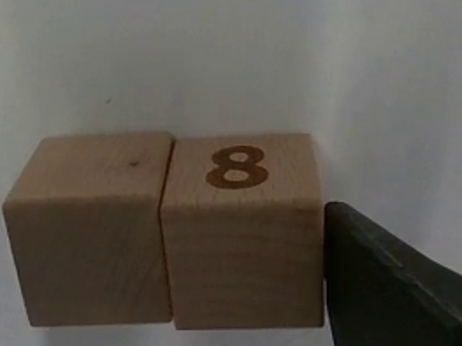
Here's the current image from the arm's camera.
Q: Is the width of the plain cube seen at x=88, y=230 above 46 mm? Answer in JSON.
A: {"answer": false}
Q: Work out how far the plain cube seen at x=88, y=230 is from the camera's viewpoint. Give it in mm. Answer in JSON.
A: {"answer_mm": 131}
